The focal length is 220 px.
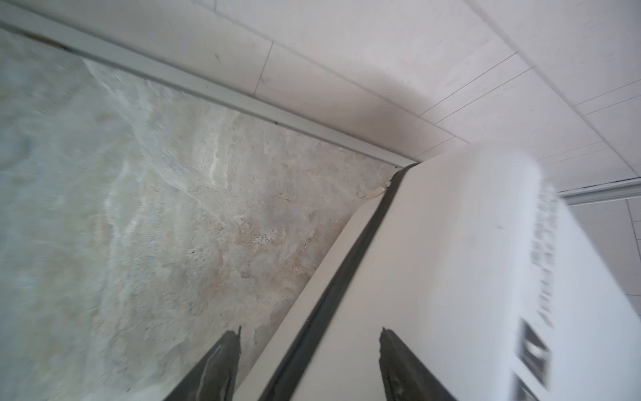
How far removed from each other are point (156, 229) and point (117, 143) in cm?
8.5

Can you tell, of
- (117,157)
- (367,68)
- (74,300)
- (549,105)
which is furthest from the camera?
(549,105)

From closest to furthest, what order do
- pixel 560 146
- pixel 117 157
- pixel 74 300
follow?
pixel 74 300 → pixel 117 157 → pixel 560 146

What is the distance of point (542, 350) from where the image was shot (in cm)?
11.5

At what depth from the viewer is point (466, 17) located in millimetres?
208

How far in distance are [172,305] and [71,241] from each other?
0.096 metres

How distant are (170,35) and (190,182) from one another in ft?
0.482

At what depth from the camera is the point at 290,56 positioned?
0.254 metres

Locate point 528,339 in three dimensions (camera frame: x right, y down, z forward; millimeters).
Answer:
(109, 59, 112)

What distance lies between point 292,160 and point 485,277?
0.784 ft

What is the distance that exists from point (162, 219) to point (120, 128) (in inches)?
3.56

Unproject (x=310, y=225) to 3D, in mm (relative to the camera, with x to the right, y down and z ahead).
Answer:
(-1, 16, 300)

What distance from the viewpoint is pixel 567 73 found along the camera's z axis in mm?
260

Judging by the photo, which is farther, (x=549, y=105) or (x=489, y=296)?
(x=549, y=105)

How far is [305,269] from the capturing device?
28.7 cm

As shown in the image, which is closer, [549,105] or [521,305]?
[521,305]

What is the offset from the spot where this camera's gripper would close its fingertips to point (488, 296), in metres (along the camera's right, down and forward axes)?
(0.091, -0.011, 0.019)

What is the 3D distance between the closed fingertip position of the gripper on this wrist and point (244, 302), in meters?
0.175

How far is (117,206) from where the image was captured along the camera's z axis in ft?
0.681

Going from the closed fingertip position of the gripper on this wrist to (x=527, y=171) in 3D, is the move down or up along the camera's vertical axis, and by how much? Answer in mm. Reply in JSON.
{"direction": "up", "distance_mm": 77}

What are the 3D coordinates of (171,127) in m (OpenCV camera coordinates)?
(-0.149, -0.085, 0.240)

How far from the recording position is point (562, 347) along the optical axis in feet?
0.403

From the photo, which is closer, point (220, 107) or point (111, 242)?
point (111, 242)

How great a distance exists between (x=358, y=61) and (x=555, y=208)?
0.219 meters

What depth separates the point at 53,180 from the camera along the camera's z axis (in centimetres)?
18.9

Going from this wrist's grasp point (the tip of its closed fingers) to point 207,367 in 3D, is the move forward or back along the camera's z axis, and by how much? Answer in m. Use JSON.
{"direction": "back", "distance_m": 0.025}

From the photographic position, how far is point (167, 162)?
0.233m
